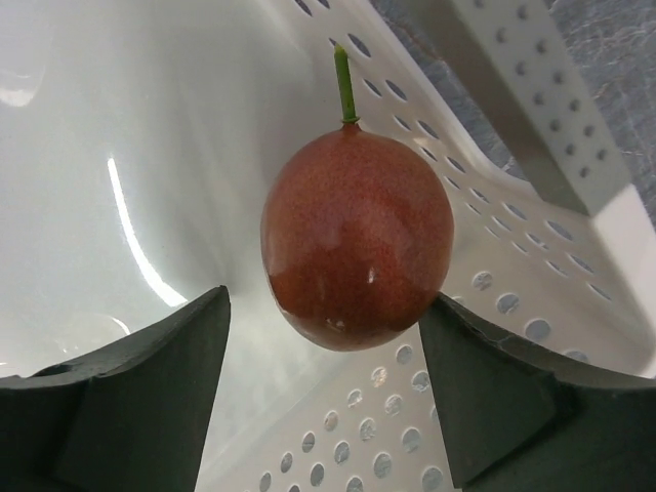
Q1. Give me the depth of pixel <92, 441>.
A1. 0.064 meters

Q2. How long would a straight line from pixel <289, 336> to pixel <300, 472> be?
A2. 0.056 meters

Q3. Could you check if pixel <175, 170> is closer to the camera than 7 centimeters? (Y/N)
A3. N

